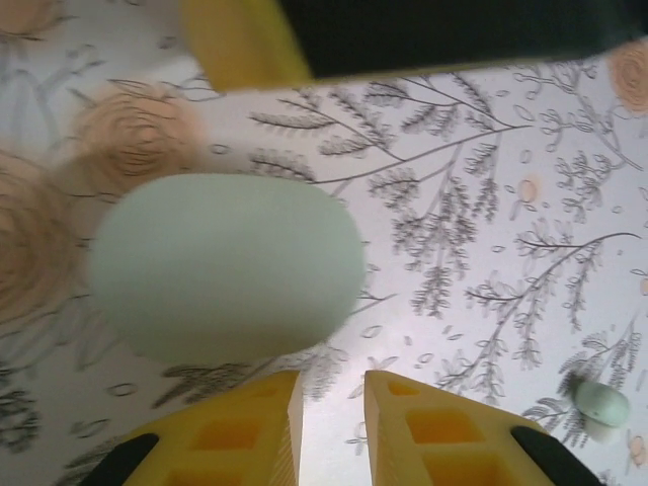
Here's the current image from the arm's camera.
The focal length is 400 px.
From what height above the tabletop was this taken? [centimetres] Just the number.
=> 10.9
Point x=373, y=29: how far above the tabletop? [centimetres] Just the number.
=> 7.0
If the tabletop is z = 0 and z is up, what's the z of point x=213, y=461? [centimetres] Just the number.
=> 4.8
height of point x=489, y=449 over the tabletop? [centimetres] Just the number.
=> 6.3
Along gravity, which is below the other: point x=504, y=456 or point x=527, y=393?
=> point x=527, y=393
